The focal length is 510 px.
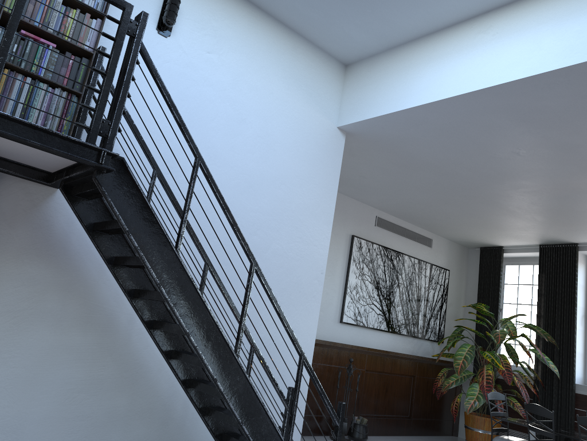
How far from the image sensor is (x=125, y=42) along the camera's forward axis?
12.2ft

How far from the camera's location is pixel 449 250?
9.20 metres

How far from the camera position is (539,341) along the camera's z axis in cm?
800

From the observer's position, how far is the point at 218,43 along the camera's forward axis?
4.27 m

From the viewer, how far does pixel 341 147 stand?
5.15 meters

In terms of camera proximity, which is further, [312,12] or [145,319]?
[312,12]

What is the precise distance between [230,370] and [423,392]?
6144 millimetres

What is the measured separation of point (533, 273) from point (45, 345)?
317 inches

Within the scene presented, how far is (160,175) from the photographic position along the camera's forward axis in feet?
11.5

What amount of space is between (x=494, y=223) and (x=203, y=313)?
5.86m

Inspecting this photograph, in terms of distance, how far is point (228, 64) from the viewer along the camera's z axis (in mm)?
4316

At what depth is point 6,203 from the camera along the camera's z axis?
3.12m

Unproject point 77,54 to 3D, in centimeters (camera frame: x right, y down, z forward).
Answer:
(-140, -95, 330)

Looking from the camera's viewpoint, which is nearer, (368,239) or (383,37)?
(383,37)

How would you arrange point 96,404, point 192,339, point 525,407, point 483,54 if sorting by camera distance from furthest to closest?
1. point 525,407
2. point 483,54
3. point 96,404
4. point 192,339

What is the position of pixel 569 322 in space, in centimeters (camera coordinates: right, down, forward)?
(418, 186, 769)

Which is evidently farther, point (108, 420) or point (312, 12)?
point (312, 12)

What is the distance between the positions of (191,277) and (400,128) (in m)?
2.79

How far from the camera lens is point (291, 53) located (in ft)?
15.8

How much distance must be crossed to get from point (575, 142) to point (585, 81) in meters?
1.10

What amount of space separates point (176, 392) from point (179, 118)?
6.76ft

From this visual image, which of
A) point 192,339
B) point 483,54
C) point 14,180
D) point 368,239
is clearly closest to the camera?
point 192,339

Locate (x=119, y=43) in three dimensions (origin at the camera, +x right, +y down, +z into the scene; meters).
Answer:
(-0.93, -0.84, 2.71)
